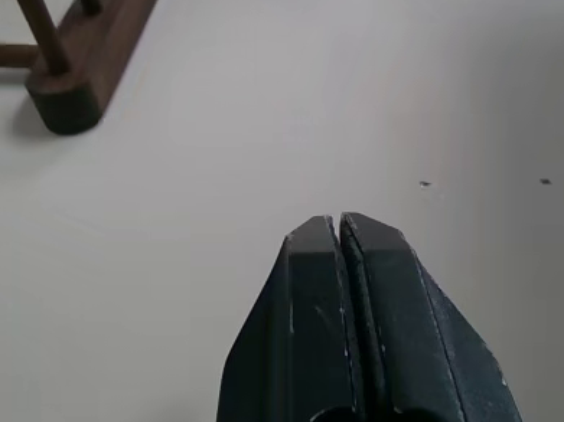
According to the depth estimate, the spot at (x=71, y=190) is 7.3 inches from the camera.
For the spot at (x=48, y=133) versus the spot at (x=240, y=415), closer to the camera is the spot at (x=240, y=415).
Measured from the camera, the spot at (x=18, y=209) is 7.1 inches away.
